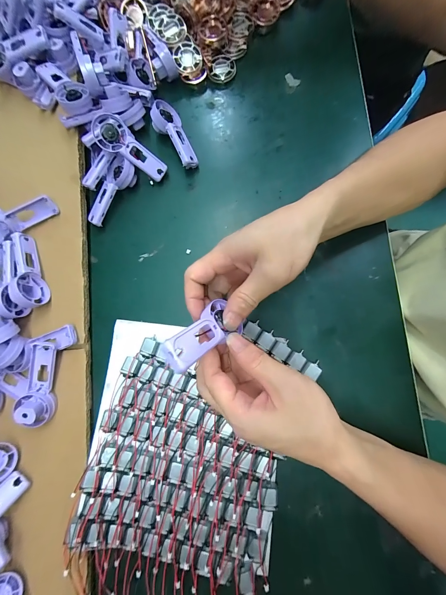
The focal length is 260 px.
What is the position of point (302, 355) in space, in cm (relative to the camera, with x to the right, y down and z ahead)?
(8.9, 6.5, 28.9)

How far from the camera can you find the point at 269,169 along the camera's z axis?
34.5 cm

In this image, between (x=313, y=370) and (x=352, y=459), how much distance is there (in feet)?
0.332

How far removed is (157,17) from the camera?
35.1 cm

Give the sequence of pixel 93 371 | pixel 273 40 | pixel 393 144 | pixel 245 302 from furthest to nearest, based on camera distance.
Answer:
1. pixel 273 40
2. pixel 93 371
3. pixel 393 144
4. pixel 245 302

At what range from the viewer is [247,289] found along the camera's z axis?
214 mm

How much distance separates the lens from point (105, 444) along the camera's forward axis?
0.942ft

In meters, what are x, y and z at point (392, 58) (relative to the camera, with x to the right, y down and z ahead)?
(0.280, -0.396, 0.427)

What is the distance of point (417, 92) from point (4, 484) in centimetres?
106.8

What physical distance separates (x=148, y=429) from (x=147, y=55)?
1.571ft

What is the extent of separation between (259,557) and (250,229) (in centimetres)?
31.7

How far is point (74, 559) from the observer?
0.255 meters

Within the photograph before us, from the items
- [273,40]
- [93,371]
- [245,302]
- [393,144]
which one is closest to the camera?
[245,302]

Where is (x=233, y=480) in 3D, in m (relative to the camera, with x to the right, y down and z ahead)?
(0.011, 0.193, 0.272)

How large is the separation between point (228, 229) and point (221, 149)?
0.380 ft

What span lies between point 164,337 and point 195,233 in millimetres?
140

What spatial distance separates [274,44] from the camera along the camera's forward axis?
0.365 metres

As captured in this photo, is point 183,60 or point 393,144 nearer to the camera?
point 393,144

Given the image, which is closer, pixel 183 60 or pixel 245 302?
pixel 245 302

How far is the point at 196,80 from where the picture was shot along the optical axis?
0.358 meters

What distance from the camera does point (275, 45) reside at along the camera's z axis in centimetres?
36.4

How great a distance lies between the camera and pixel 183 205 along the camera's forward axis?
1.136 ft

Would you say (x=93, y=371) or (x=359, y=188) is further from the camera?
(x=93, y=371)
